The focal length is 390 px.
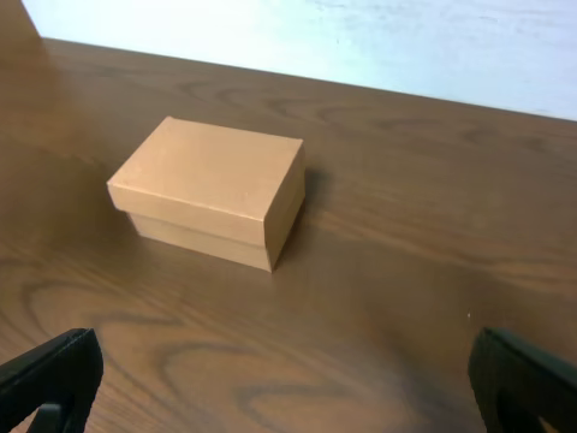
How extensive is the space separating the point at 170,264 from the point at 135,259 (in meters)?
0.049

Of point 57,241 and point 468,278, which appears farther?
point 57,241

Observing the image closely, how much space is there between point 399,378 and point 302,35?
59.7cm

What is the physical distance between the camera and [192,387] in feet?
1.269

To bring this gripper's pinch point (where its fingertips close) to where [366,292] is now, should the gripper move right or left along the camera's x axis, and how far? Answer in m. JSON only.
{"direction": "right", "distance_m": 0.090}

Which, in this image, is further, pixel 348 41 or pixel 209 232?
pixel 348 41

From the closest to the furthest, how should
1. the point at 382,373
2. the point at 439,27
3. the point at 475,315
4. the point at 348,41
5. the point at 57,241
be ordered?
the point at 382,373 < the point at 475,315 < the point at 57,241 < the point at 439,27 < the point at 348,41

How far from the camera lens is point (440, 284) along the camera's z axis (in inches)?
17.57

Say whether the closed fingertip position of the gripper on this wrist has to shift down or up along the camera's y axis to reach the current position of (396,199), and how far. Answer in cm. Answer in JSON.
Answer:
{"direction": "up", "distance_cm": 5.8}

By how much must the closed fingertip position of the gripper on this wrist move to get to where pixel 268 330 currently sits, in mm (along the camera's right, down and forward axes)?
(-20, 89, 328)

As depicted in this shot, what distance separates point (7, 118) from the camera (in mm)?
738

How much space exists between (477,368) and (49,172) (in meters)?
0.692

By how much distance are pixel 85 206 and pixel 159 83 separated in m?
0.341

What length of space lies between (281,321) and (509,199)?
348mm

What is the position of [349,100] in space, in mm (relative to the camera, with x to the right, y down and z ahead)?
(109, -209, 702)

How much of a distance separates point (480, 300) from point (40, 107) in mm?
834

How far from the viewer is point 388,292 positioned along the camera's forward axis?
0.443m

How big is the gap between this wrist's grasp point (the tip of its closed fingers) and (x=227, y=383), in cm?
32.7

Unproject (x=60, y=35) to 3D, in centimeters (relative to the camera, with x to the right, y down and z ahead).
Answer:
(-57.5, -45.7, 96.4)

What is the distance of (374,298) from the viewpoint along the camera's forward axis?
0.440 meters

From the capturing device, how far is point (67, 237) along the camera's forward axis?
527mm

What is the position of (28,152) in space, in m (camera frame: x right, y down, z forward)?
(-0.451, -0.111, 0.663)

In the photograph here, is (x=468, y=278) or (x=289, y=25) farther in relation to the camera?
(x=289, y=25)

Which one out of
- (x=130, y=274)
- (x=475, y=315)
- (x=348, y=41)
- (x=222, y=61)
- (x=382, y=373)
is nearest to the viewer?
(x=382, y=373)

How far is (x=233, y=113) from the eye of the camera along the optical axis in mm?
699

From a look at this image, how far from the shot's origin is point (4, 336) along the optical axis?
43.6 cm

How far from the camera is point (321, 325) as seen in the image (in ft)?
1.386
